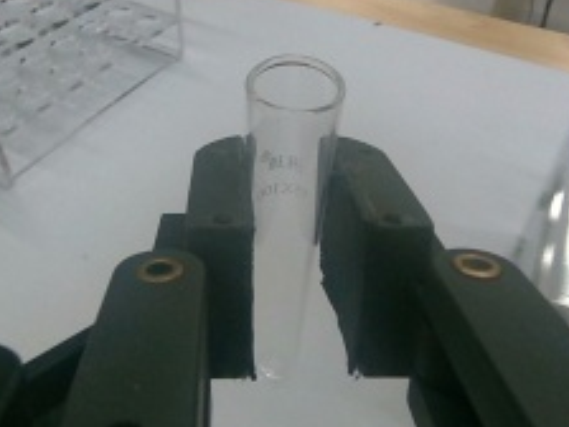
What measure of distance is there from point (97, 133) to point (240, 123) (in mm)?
83

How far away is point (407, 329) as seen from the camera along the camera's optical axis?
84mm

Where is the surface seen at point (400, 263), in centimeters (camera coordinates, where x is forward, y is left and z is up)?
(8.0, -1.6, -0.7)

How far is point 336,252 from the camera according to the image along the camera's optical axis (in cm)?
9.4

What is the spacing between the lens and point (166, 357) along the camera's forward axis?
58mm

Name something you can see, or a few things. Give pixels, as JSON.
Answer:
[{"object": "clear rack", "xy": [31, 44]}, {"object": "uncapped glass tube", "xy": [293, 202]}]

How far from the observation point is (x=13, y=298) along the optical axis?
9.13 inches

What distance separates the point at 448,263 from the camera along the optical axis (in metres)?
0.077

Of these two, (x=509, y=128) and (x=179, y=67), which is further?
(x=179, y=67)

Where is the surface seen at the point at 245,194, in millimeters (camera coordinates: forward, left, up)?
(86, 6, 3)

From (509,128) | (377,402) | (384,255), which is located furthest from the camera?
(509,128)

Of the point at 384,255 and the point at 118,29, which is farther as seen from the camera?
the point at 118,29

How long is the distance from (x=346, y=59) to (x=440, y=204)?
14.3 centimetres

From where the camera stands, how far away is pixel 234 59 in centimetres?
37.5

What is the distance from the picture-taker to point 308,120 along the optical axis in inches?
3.29

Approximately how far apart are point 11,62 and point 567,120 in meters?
0.312

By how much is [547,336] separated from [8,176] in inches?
10.76

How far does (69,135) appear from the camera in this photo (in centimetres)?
31.0
